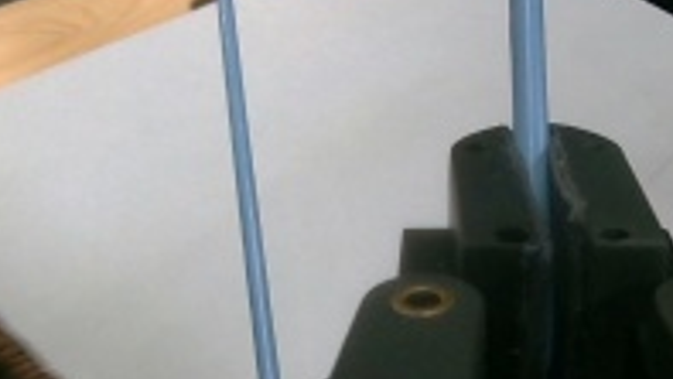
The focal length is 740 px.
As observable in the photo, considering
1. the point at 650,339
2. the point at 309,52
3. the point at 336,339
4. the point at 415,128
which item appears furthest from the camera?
the point at 309,52

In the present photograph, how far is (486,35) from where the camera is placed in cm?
52.3

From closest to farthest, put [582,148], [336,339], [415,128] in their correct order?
1. [582,148]
2. [336,339]
3. [415,128]

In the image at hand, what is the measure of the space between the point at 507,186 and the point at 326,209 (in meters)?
0.298

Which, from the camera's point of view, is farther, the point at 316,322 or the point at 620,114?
the point at 620,114

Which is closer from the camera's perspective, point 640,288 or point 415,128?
point 640,288

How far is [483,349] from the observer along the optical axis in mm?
72

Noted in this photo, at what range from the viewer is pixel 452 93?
1.555 feet

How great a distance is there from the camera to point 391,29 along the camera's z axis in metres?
0.520

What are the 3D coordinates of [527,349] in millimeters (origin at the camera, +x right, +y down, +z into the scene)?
(23, 19, 86)

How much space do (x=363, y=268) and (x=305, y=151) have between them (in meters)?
0.088

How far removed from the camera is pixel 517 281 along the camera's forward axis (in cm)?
8.4

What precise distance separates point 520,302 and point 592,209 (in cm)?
1.5

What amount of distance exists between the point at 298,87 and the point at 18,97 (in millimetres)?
149

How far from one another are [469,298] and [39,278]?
31.2 cm

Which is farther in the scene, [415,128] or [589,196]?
[415,128]

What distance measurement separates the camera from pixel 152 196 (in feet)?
1.296

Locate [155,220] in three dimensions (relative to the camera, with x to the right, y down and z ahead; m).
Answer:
(-0.085, 0.016, 0.384)

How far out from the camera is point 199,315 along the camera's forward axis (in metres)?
0.344

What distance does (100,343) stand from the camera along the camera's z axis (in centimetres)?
33.2

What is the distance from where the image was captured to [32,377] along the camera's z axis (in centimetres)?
19.7

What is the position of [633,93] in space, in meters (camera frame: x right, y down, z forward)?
(0.202, -0.067, 0.486)

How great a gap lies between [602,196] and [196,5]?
50.2 centimetres
